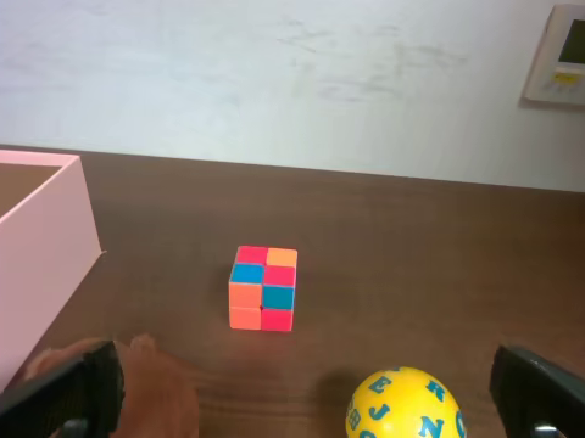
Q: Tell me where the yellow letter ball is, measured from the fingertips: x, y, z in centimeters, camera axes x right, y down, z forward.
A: (4.9, 6.3, 11.2)
